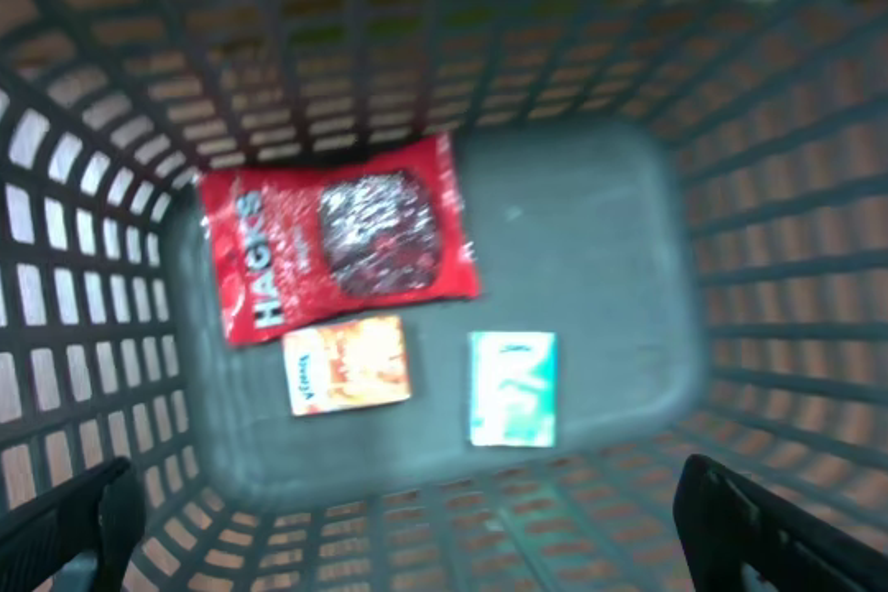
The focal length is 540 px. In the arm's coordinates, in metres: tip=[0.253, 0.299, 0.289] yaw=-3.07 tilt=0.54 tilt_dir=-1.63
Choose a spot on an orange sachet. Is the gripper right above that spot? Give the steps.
Orange sachet: pixel (347, 365)
Going straight down, the gripper lands at: (376, 378)
Offset right in the image ≈ -0.019 m
Offset up in the image ≈ 0.007 m
Image right, in the arm's axes = (cos(yaw), sin(yaw)) = (cos(-3.07), sin(-3.07)) = (-0.997, -0.072)
Image up, in the arm's axes = (-sin(yaw), cos(yaw)) = (0.072, -0.997)
Move = offset right * image right + offset up * image up = -0.019 * (-0.997, -0.072) + 0.007 * (0.072, -0.997) = (0.019, -0.006) m
Target = tip + move = (0.253, 0.299) + (0.019, -0.006) = (0.272, 0.293) m
Distance to move = sqrt(0.019^2 + (-0.006)^2) = 0.01992 m
Lined up (within 0.02 m)? 0.01992 < 0.02, so yes
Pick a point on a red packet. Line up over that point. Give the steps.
Red packet: pixel (336, 239)
Going straight down, the gripper lands at: (376, 378)
Offset right in the image ≈ -0.027 m
Offset up in the image ≈ 0.086 m
Image right, in the arm's axes = (cos(yaw), sin(yaw)) = (cos(-3.07), sin(-3.07)) = (-0.997, -0.072)
Image up, in the arm's axes = (-sin(yaw), cos(yaw)) = (0.072, -0.997)
Move = offset right * image right + offset up * image up = -0.027 * (-0.997, -0.072) + 0.086 * (0.072, -0.997) = (0.033, -0.084) m
Target = tip + move = (0.253, 0.299) + (0.033, -0.084) = (0.286, 0.215) m
Distance to move = sqrt(0.033^2 + (-0.084)^2) = 0.090 m
Lined up before moving (within 0.02 m)? 0.090 >= 0.02, so no
